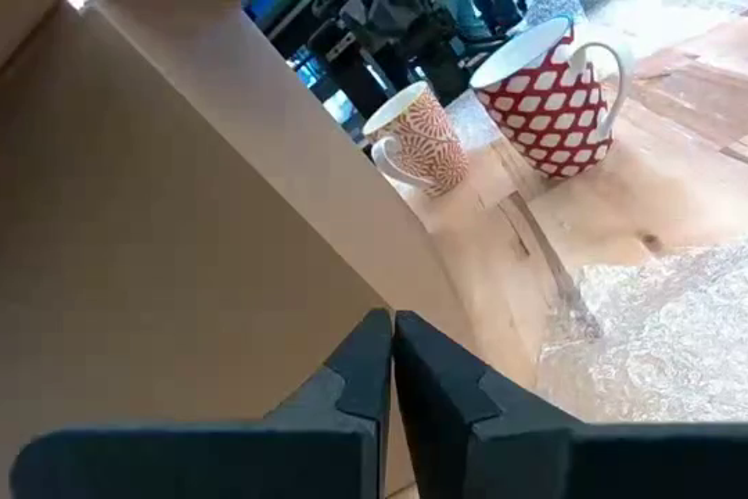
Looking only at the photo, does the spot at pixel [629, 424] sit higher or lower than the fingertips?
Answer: Lower.
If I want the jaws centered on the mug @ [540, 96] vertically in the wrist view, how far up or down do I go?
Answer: 0.052 m up.
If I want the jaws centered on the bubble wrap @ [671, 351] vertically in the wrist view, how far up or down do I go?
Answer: 0.065 m down.
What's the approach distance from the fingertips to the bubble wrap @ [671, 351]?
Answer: About 0.094 m.
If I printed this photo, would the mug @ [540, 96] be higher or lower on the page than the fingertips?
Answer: Higher.
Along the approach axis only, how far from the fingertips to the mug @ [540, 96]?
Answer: About 0.255 m.
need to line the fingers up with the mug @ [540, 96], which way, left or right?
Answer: Right.
